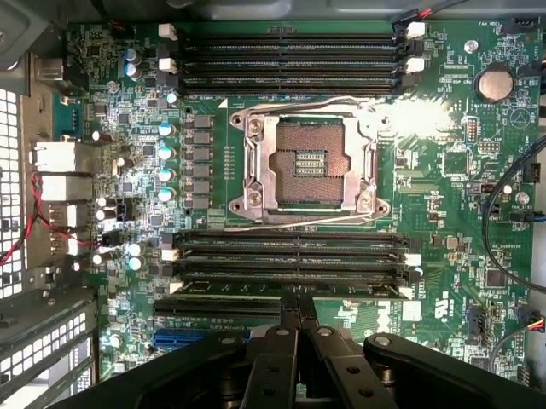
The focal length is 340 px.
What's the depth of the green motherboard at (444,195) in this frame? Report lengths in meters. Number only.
0.212
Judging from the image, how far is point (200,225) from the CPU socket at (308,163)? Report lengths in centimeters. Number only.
8.1
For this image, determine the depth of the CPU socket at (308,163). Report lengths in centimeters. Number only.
21.4
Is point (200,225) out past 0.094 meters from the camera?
yes
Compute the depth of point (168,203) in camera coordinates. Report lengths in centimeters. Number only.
22.2
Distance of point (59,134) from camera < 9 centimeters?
no
